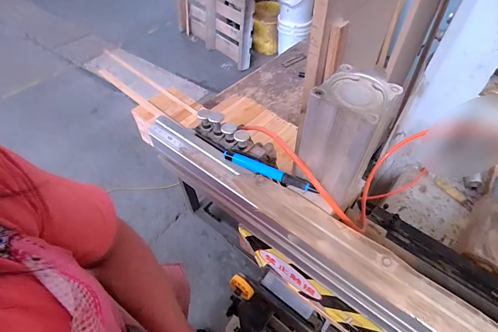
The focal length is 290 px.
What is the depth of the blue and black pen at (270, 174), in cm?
34.0
